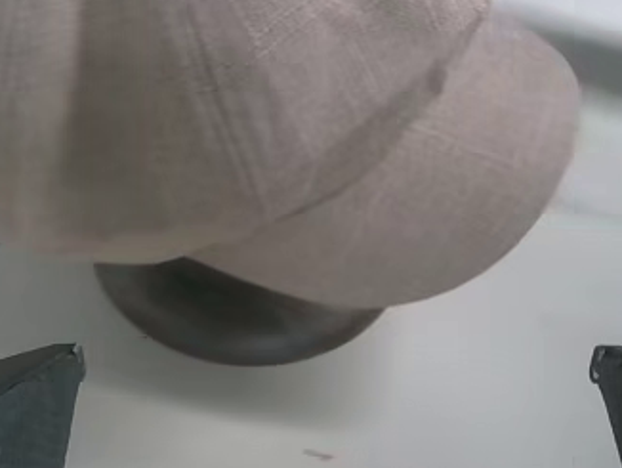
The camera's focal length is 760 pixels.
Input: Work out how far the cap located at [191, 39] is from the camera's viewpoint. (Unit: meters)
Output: Estimated at 0.147 m.
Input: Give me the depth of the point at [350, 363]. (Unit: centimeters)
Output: 35.2 cm or so.
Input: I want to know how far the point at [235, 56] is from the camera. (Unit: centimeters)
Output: Its depth is about 14.9 cm.
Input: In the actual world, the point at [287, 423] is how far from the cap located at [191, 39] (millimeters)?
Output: About 216 mm apart.
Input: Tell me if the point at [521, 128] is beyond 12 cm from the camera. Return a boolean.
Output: true
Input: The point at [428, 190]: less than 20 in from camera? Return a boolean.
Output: true
